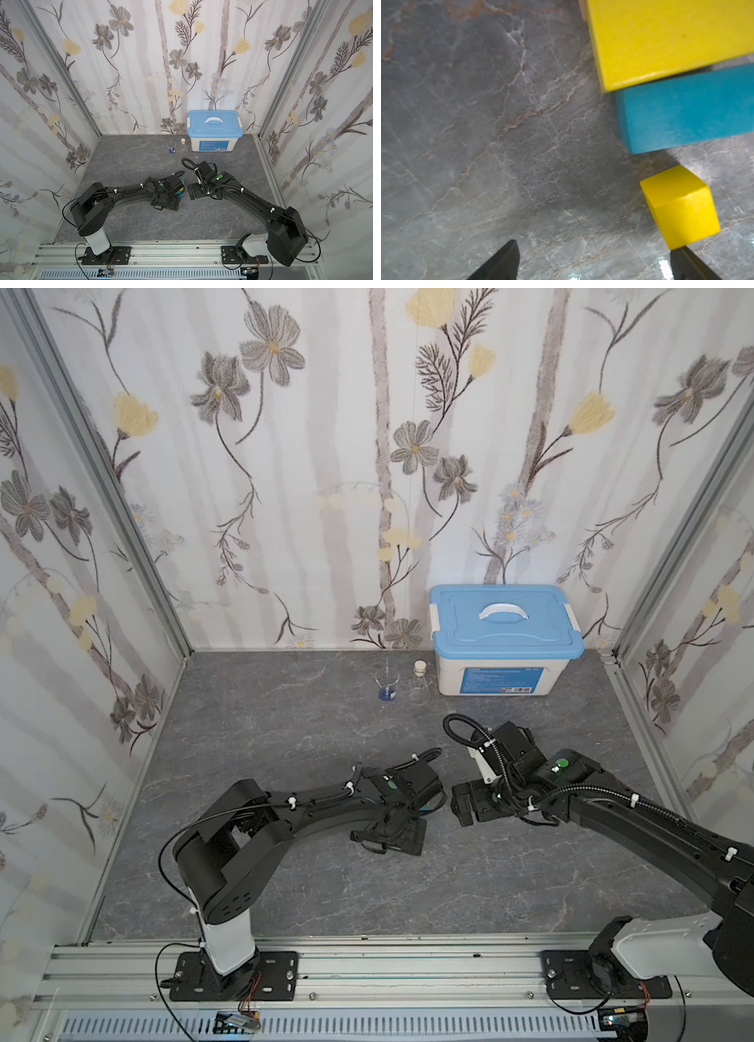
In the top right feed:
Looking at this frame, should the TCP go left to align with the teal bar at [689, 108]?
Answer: Nope.
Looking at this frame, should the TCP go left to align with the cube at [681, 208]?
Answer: Nope.
